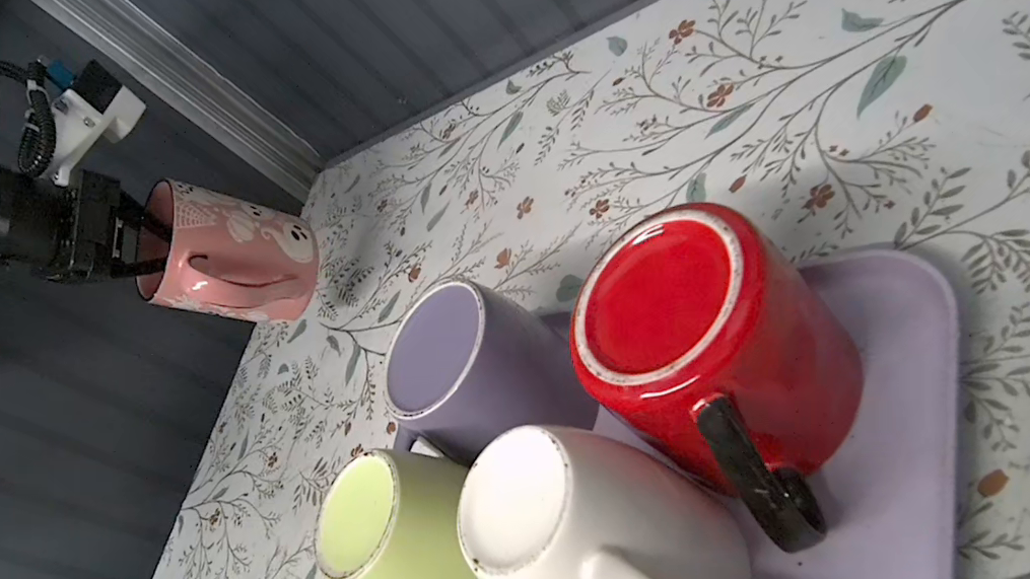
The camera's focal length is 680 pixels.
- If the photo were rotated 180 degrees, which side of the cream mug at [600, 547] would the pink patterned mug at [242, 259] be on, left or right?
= right
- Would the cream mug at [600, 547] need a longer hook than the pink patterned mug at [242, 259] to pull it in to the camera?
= no
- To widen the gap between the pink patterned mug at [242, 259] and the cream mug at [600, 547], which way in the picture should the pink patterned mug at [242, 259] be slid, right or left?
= left
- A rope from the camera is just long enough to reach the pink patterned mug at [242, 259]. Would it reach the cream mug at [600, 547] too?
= yes
